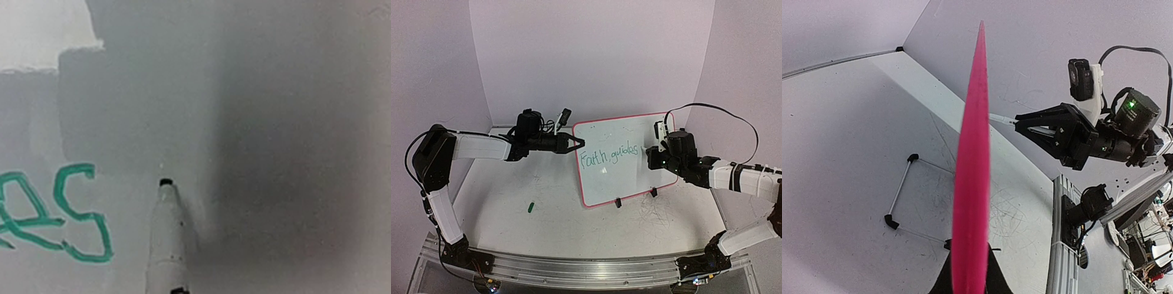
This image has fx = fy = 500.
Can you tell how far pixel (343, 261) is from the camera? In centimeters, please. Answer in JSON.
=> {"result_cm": 15.5}
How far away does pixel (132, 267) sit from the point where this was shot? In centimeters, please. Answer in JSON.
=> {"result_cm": 15.0}
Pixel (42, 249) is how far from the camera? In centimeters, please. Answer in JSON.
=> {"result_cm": 14.5}
